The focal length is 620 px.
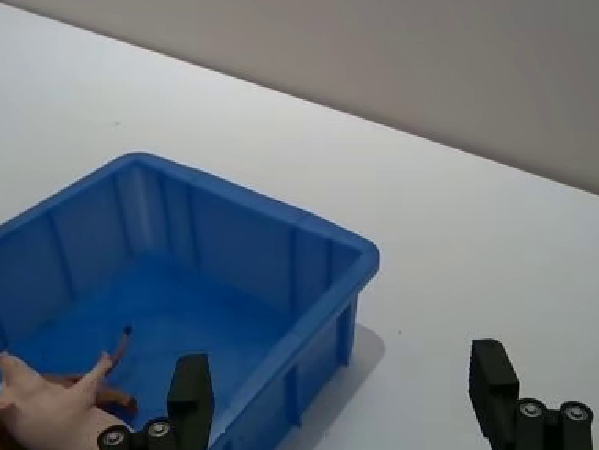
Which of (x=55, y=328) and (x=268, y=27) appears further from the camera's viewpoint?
(x=268, y=27)

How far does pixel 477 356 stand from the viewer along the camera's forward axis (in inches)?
6.66

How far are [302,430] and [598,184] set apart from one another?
0.325 metres

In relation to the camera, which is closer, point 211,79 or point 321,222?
point 321,222

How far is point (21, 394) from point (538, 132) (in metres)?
0.414

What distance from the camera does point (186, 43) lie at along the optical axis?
2.189ft

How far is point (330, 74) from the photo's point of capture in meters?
0.581

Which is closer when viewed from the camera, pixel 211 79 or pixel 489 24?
pixel 489 24

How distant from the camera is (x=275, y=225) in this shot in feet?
1.127

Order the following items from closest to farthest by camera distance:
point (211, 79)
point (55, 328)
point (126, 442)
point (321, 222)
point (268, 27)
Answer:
point (126, 442) < point (321, 222) < point (55, 328) < point (268, 27) < point (211, 79)

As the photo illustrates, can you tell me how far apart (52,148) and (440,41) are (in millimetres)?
340

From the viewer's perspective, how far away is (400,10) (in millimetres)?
507

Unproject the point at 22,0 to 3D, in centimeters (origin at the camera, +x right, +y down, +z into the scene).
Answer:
(-35.5, -28.8, 79.4)

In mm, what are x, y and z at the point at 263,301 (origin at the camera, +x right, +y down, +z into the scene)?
(-22, 46, 381)

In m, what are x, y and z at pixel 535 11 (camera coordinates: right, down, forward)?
(0.175, -0.158, 0.448)

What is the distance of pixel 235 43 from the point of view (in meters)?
0.628

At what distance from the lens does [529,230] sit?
447mm

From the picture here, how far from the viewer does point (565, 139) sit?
0.485 metres

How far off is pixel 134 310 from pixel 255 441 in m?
0.135

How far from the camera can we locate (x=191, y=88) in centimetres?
61.8

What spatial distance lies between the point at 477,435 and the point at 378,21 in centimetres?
35.3

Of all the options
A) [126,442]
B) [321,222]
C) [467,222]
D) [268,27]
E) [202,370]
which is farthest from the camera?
[268,27]

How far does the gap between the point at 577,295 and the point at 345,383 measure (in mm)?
169
